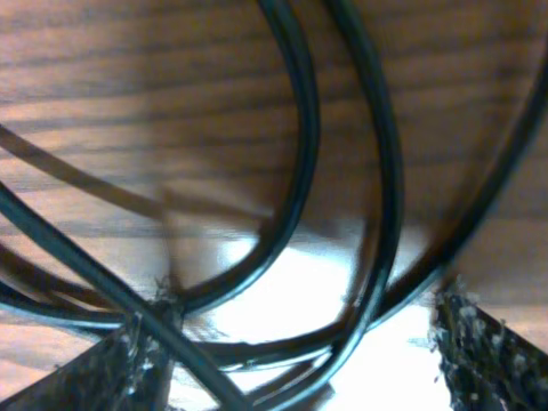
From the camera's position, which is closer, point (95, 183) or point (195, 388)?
point (95, 183)

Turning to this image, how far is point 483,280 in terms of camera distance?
0.298 ft

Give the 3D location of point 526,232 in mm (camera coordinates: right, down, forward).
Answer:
(61, 7, 85)

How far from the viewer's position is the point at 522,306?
9.2 centimetres

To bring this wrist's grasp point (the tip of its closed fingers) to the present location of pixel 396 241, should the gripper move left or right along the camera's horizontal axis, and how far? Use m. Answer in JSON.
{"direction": "right", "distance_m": 0.022}

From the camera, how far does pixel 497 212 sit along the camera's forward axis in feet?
0.275

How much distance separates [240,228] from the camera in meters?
0.094

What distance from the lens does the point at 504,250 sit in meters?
0.087

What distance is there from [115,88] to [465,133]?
7.8 cm

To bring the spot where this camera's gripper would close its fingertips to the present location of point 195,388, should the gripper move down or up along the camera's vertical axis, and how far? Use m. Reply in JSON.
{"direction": "down", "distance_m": 0.023}

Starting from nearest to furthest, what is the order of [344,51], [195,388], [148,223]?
[344,51]
[148,223]
[195,388]

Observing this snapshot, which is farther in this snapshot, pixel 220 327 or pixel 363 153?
pixel 220 327

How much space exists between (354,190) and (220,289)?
4.5 centimetres

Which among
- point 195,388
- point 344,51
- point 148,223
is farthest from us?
point 195,388

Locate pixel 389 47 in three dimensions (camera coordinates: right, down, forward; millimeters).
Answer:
(24, -33, 74)

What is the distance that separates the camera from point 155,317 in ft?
0.303

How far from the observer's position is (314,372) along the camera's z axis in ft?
0.354

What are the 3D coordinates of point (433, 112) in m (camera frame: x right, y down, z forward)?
(0.035, -0.020, 0.078)

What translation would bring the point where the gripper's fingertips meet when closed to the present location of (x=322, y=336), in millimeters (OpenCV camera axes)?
(6, 2, 9)

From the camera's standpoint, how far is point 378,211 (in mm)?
88

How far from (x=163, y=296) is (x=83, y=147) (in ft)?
0.142

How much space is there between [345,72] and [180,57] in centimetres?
3.5

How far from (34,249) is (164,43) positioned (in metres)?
0.066

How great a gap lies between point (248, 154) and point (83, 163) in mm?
40

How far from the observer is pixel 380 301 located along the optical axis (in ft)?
0.315

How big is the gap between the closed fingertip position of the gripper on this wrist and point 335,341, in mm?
13
